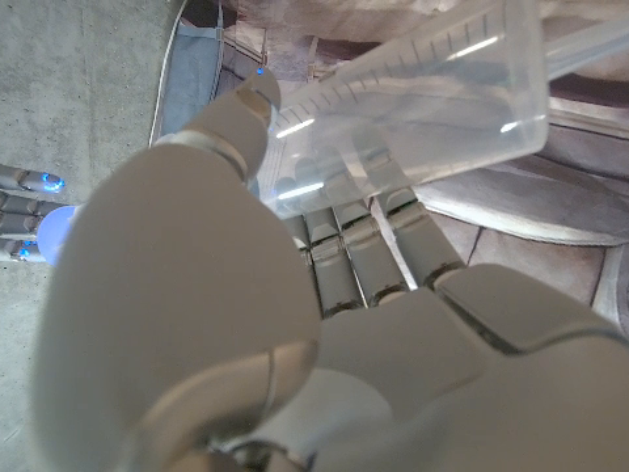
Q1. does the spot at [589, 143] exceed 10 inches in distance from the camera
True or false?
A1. true

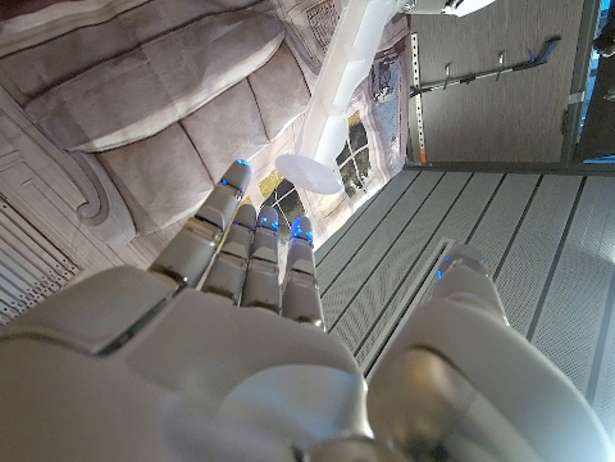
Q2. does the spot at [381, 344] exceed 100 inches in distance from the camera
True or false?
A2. false

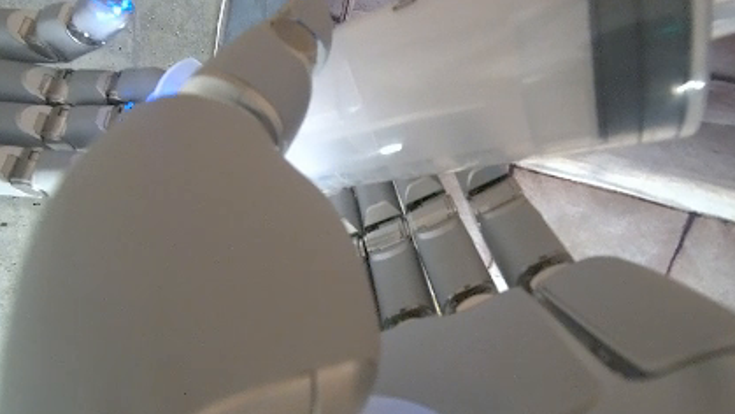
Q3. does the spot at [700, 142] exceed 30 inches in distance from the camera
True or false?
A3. false

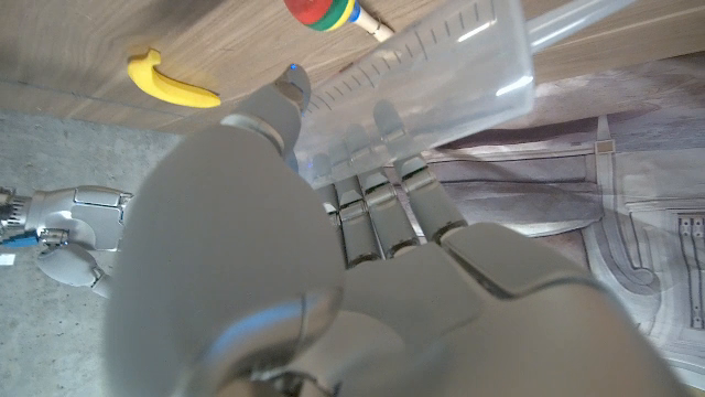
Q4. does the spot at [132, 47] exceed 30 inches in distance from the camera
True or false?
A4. false

